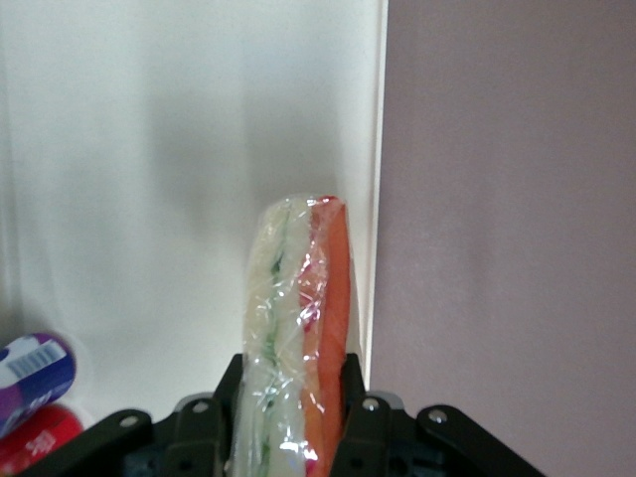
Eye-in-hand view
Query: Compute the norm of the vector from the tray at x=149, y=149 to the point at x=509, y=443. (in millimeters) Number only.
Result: 316
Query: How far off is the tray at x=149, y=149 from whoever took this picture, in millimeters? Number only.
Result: 252
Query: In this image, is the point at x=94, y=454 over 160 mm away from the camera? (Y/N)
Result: N
